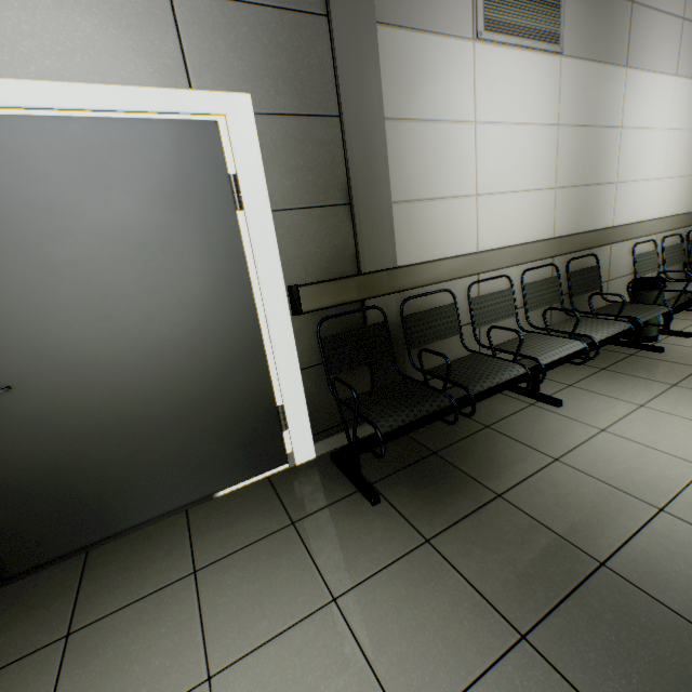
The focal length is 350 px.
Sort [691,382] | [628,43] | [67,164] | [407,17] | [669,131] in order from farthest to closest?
1. [669,131]
2. [628,43]
3. [691,382]
4. [407,17]
5. [67,164]

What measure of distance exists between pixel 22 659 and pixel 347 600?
1.31 m

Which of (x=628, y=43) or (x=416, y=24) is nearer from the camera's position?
(x=416, y=24)

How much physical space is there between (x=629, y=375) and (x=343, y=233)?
2.73m

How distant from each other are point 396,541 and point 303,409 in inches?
38.3

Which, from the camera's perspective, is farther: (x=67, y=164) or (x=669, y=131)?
(x=669, y=131)

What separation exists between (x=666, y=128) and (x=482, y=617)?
5168 mm

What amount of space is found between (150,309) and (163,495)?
1.07m

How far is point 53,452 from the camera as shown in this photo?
1.70 m

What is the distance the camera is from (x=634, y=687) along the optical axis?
106 cm

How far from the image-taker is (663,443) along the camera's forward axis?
208cm

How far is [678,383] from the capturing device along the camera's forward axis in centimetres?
273

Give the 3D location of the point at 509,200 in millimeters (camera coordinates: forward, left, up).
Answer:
(2865, -1357, 1204)

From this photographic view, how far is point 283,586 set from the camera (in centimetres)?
152

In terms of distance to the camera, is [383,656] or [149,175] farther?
[149,175]

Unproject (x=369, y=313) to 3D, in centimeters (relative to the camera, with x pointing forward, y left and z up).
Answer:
(239, -16, 23)

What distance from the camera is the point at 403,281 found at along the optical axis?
2455 mm

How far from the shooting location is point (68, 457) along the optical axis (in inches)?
68.2

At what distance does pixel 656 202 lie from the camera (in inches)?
157

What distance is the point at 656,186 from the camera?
3.92 meters

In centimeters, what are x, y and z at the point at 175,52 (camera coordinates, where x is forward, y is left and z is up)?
(163, 80, 139)

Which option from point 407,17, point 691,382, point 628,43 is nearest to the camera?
point 407,17

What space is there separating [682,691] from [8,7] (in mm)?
3334
